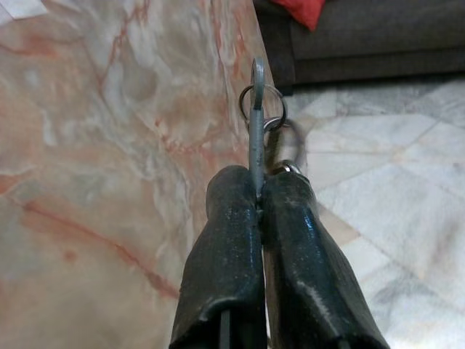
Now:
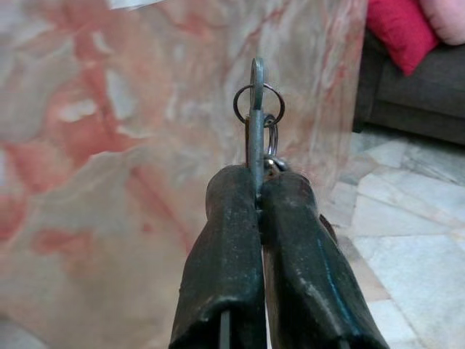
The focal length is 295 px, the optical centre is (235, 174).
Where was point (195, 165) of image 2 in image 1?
[103, 179]
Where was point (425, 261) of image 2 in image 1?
[380, 191]
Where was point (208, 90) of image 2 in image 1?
[86, 105]
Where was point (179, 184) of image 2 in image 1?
[91, 203]
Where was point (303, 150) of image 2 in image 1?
[227, 130]
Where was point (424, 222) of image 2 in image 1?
[370, 157]
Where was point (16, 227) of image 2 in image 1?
out of view
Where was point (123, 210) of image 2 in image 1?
[31, 247]
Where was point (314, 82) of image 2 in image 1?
[213, 63]
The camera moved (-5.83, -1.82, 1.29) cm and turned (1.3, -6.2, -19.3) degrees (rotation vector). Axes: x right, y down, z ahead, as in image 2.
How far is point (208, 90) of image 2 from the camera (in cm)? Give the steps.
Match in image 1: (86, 105)
Lens distortion: small
Without the rotation = (86, 105) rotated by (-1.3, 6.2, 19.3) degrees = (152, 77)
Parallax in x = 152 - 208 = -56 px
Pixels from centre = 152 - 235 = -83 px
Depth = (focal length × move right - pixels from centre × move ahead) / parallax = (295 × (-5.83) - (-83) × 1.29) / (-56) = (-1719.85 - (-107.07)) / (-56) = -1612.78 / (-56) = 28.8 cm
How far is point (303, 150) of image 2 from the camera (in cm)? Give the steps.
Match in image 1: (227, 130)
Lens distortion: small
Without the rotation = (227, 130) rotated by (-1.3, 6.2, 19.3) degrees = (272, 142)
Parallax in x = 272 - 303 = -31 px
Pixels from centre = 272 - 235 = 37 px
Depth = (focal length × move right - pixels from centre × move ahead) / parallax = (295 × (-5.83) - 37 × 1.29) / (-31) = (-1719.85 - 47.73) / (-31) = -1767.58 / (-31) = 57.0 cm
